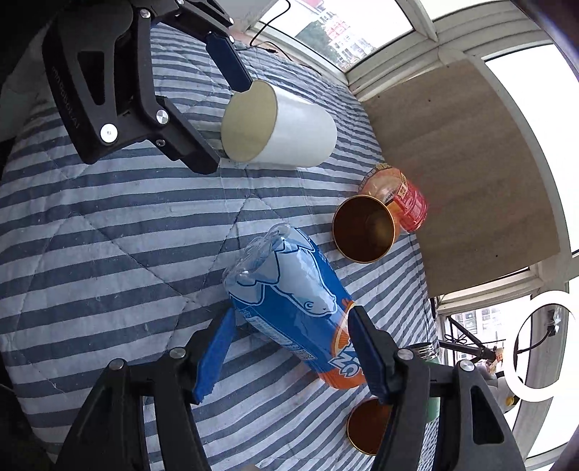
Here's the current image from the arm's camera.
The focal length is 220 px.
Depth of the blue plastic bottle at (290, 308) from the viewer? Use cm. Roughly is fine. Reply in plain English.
Roughly 12 cm from the viewpoint.
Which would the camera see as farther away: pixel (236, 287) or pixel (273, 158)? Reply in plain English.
I'd go with pixel (273, 158).
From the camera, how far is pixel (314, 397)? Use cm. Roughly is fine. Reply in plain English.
Its depth is about 17 cm.
